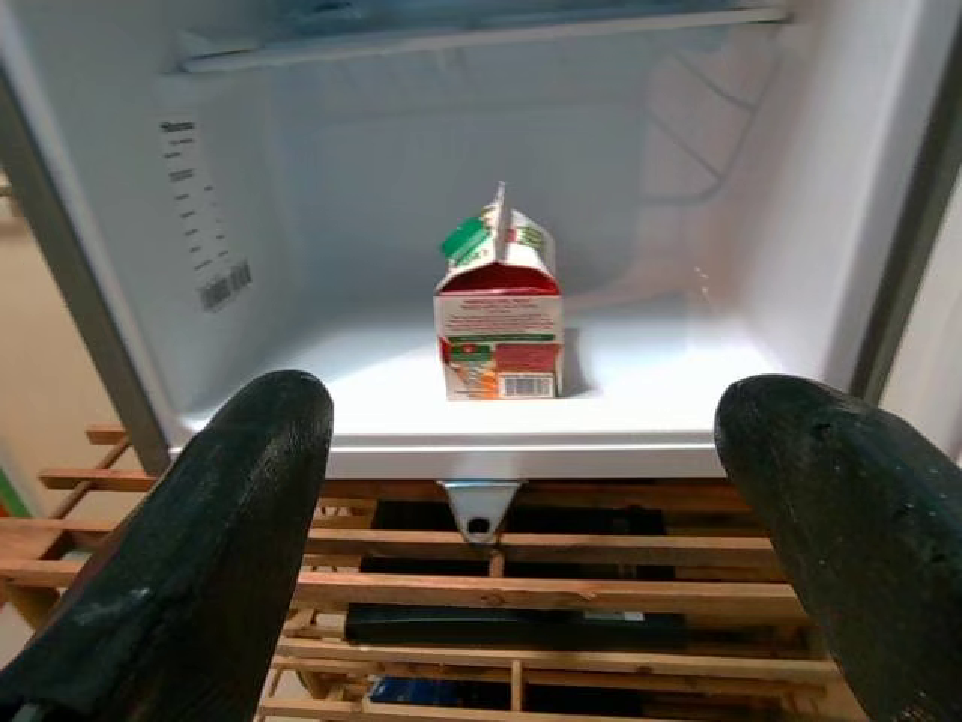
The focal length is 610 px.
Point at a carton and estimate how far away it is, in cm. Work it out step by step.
Pixel: (499, 324)
Edge pixels: (495, 197), (501, 397)
Apparent size = √((501 - 495)² + (397 - 197)²) = 200 px
Real size ≈ 11.3 cm
Depth = focal length × real size / apparent size = 610 × 11.3 / 200 = 34.5 cm
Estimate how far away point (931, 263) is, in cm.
22.5
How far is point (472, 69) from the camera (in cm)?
42.3
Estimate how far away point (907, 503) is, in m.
0.063
